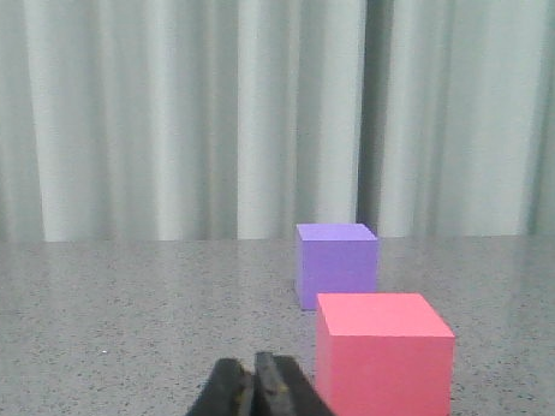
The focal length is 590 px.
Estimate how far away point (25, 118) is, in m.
0.686
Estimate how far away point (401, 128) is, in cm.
69.2
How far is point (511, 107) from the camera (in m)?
0.693
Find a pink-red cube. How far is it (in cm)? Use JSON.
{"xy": [383, 343], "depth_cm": 28.7}
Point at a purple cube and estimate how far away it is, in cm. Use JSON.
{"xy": [338, 255], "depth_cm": 47.7}
